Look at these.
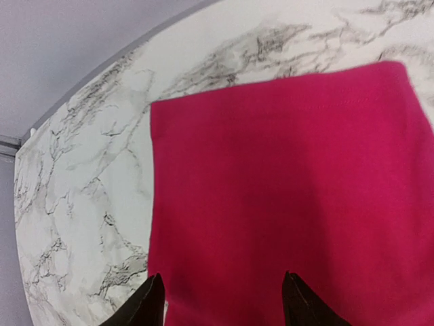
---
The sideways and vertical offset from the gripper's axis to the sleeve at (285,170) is 32 millimetres right and 37 millimetres up.
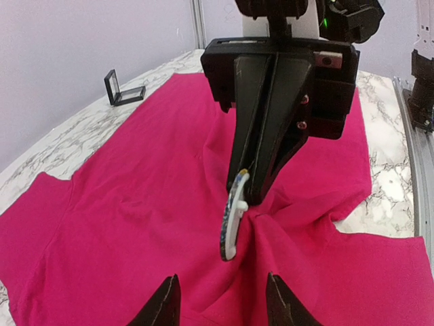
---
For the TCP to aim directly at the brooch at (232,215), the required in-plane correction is 4 millimetres right and 31 millimetres up.
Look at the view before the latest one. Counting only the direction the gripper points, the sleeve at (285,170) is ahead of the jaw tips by 42 millimetres.
